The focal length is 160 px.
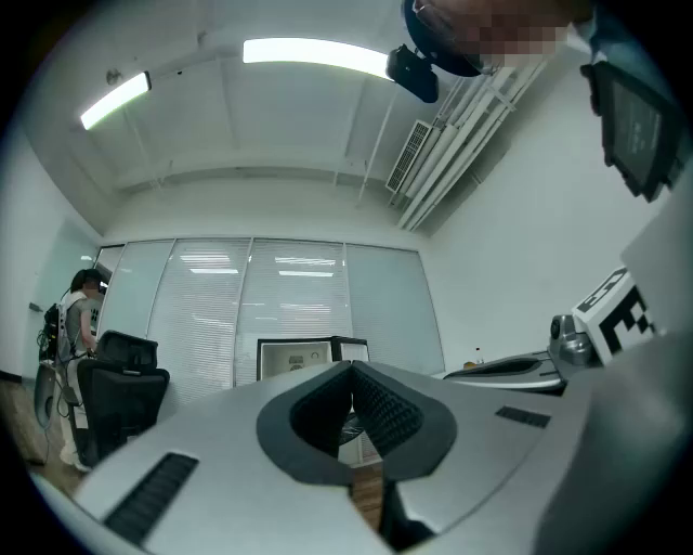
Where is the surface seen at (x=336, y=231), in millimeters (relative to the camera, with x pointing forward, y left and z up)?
(2016, 177, 606)

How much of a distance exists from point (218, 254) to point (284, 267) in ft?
2.651

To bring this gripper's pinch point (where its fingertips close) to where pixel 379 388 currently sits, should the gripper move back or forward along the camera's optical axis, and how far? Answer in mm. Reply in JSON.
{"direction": "back", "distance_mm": 31}

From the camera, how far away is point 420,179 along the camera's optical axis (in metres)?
1.628

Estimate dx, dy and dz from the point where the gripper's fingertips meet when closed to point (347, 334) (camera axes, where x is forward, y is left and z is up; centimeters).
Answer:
(143.9, 4.0, -48.3)

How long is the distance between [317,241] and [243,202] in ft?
4.072

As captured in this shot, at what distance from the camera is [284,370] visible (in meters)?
0.920

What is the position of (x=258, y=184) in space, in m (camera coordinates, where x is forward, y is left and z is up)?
(2.071, 1.379, 1.420)

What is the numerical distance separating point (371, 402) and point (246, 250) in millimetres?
1999

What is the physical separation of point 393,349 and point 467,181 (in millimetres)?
2165

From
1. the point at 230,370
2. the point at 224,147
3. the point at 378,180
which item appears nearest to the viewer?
the point at 230,370

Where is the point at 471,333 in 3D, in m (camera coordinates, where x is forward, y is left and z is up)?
(1.484, -1.304, -0.581)

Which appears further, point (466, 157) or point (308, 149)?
point (308, 149)

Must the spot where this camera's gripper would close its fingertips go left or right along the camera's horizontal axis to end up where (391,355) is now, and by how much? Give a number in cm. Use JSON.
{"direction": "right", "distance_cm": 41.1}

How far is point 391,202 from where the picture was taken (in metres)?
2.423

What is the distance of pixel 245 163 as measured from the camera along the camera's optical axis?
172.5 cm

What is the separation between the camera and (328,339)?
901mm

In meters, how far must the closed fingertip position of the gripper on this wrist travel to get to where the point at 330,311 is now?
1.531

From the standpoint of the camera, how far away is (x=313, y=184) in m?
2.284

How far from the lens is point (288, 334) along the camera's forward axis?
1.427m

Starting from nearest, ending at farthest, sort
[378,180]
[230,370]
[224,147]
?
[230,370], [224,147], [378,180]

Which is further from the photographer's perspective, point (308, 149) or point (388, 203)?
point (388, 203)

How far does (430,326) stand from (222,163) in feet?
11.380

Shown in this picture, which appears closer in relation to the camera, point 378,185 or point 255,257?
point 255,257

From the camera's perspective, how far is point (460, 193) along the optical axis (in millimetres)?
1702

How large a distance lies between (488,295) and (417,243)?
3.970 feet

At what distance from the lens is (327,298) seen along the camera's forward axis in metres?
1.653
